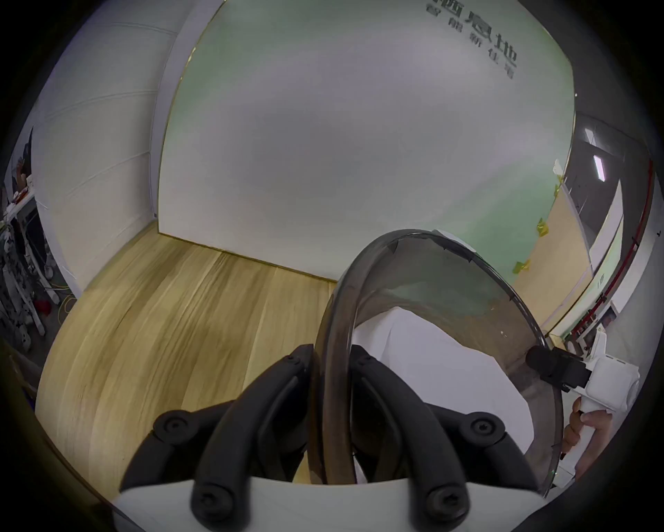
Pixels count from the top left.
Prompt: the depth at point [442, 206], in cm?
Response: 39.8 centimeters

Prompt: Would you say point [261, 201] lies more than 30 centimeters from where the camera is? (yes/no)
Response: yes

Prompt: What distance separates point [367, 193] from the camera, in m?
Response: 0.377 meters

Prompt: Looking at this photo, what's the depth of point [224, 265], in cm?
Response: 39.5 centimeters

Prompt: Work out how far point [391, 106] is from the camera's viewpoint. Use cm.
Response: 28.3 centimeters

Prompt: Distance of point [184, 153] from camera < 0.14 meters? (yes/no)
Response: no

